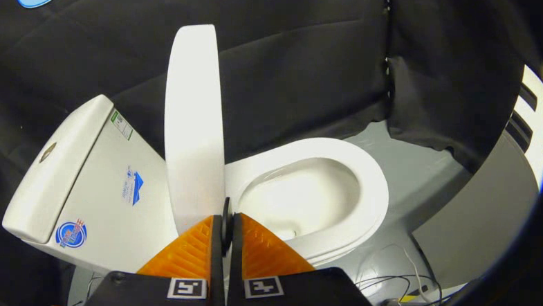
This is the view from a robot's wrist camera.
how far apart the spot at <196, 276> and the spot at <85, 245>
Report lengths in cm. Approximately 26.4 cm.
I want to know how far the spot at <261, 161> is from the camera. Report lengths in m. Approximately 0.530 m.
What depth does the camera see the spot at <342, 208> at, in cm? Approximately 49.5 cm.
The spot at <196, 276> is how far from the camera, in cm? Approximately 7.8 cm.
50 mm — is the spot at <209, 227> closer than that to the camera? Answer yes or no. No.
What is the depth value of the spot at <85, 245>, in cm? Approximately 20.5 cm.
